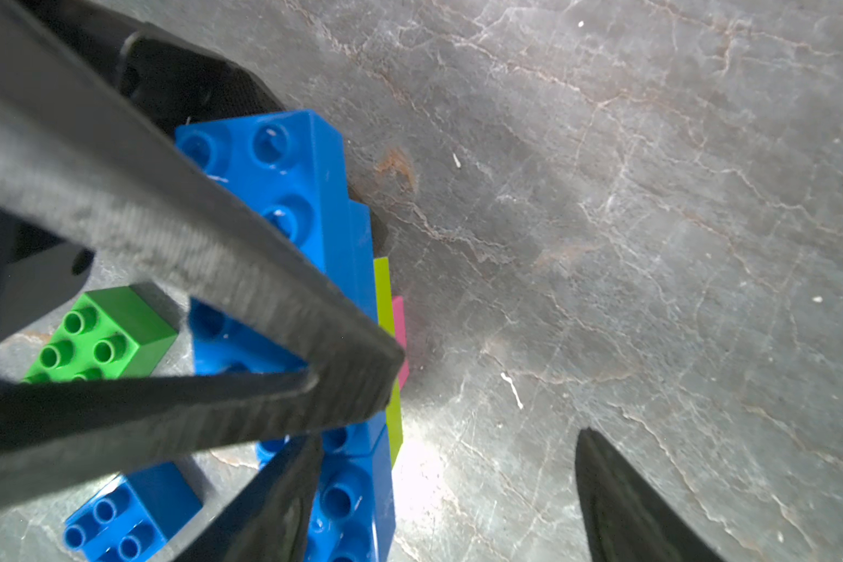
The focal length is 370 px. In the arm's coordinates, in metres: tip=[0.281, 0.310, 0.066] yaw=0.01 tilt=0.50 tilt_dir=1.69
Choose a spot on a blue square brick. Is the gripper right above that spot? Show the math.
Blue square brick: at (134, 515)
Spot straight below the gripper: (460, 377)
Offset right in the image ≈ -0.128 m
Offset up in the image ≈ -0.050 m
Image right, in the arm's axes = (cos(yaw), sin(yaw)) = (cos(0.01), sin(0.01)) = (1.000, 0.010)
Image up, in the arm's axes = (-sin(yaw), cos(yaw)) = (-0.010, 1.000)
Move = offset right * image right + offset up * image up = -0.128 * (1.000, 0.010) + (-0.050) * (-0.010, 1.000) = (-0.128, -0.051) m
New position = tip + move = (0.281, 0.310) + (-0.128, -0.051) = (0.153, 0.259) m
Distance to move = sqrt((-0.128)^2 + (-0.051)^2) = 0.138 m
Lined up (within 0.02 m)? 0.138 >= 0.02, so no
